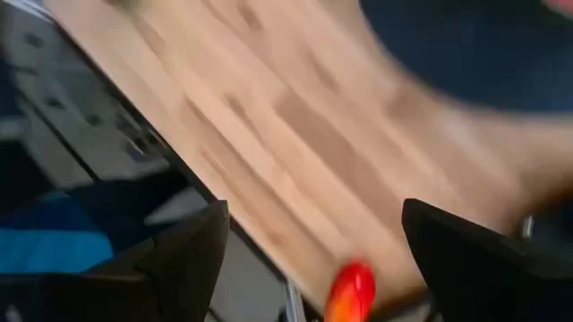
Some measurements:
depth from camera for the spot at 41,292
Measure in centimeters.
Somewhere near 3.5 centimeters.

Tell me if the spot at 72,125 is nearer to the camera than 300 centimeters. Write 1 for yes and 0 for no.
1

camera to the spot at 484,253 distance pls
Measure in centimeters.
That's 6.7 centimeters.

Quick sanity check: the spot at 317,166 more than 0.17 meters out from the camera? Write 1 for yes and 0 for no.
1

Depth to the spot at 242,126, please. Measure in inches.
Estimated at 16.7 inches.

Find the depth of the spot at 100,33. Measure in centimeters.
48.6 centimeters or so.

